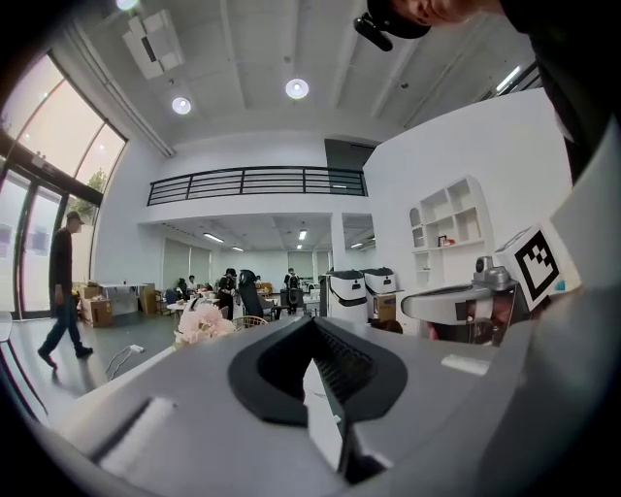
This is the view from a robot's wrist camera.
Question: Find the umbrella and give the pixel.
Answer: No umbrella in view, so I can't say.

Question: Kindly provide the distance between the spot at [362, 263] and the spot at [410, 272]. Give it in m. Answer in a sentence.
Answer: In the real scene, the spot at [362, 263] and the spot at [410, 272] are separated by 5.57 metres, point to point.

